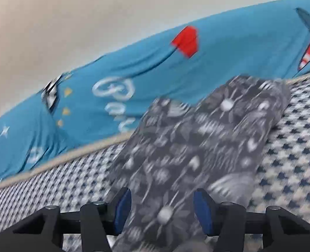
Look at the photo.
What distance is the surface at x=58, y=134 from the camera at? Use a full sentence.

The surface at x=58, y=134 has a depth from the camera of 48.7 centimetres.

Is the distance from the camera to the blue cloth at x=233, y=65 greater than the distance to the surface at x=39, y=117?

no

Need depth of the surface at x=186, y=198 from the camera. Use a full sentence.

The image puts the surface at x=186, y=198 at a depth of 21.5 centimetres.

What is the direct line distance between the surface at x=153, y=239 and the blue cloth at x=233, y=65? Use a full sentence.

The distance of the surface at x=153, y=239 from the blue cloth at x=233, y=65 is about 33.8 centimetres.

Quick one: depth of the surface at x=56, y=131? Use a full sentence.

The surface at x=56, y=131 has a depth from the camera of 48.5 centimetres.

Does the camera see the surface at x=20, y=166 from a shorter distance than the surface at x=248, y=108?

no

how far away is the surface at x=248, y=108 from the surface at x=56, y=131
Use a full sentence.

As the crow flies, the surface at x=56, y=131 to the surface at x=248, y=108 is 42.2 centimetres.

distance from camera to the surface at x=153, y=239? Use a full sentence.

The surface at x=153, y=239 is at a depth of 20.8 centimetres.

